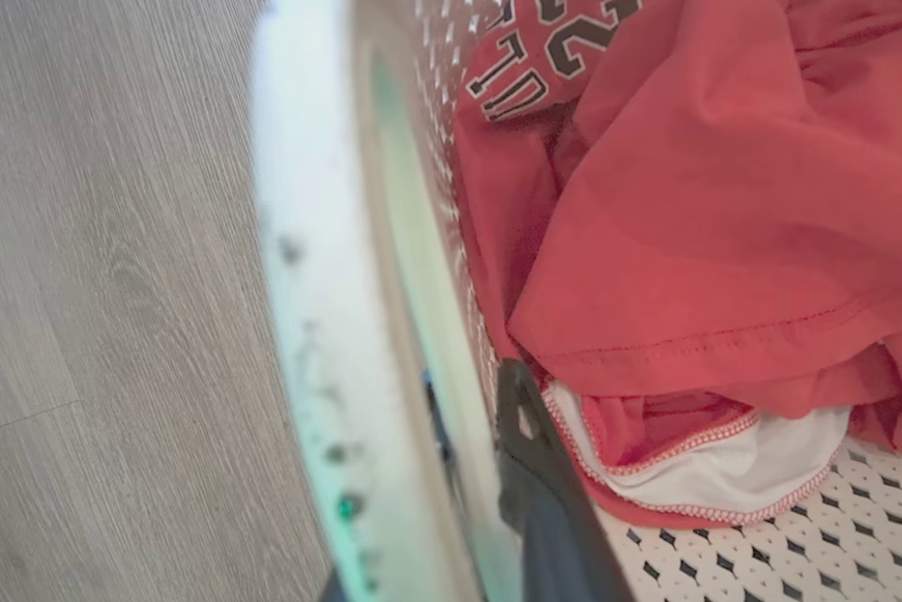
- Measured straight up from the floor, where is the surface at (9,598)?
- It's 0 cm up.
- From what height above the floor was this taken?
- The camera is at 40 cm.
